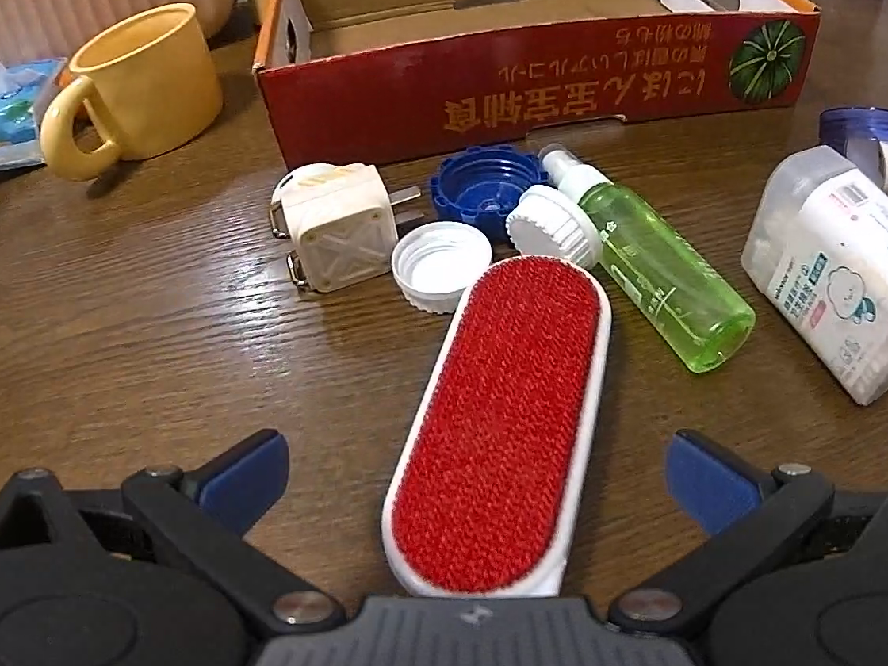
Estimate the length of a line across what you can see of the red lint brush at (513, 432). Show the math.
Physical size ≈ 5.4 cm
Edge pixels: (417, 412), (590, 448)
Size in the image = sqrt((590 - 417)^2 + (448 - 412)^2) = 177 px
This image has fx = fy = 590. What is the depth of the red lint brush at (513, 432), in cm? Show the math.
Distance from the camera = focal length * physical size / size in the image = 590 * 5.4 / 177 = 18.0 cm
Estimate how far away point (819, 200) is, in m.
0.187
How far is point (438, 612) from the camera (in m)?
0.059
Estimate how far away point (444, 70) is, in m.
0.277
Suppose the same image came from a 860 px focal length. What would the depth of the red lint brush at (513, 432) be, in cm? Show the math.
Distance from the camera = focal length * physical size / size in the image = 860 * 5.4 / 177 = 26.2 cm
